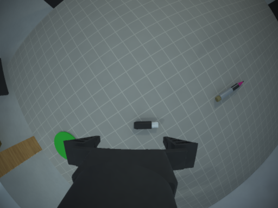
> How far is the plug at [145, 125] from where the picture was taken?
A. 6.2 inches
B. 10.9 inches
B
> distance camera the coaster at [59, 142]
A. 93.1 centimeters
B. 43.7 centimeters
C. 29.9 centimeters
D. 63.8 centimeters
C
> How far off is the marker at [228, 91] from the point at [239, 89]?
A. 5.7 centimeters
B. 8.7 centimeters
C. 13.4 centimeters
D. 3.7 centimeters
A
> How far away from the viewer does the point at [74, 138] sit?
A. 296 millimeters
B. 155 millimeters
A
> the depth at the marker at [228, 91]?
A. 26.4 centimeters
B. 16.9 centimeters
A
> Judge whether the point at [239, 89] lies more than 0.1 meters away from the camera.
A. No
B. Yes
B
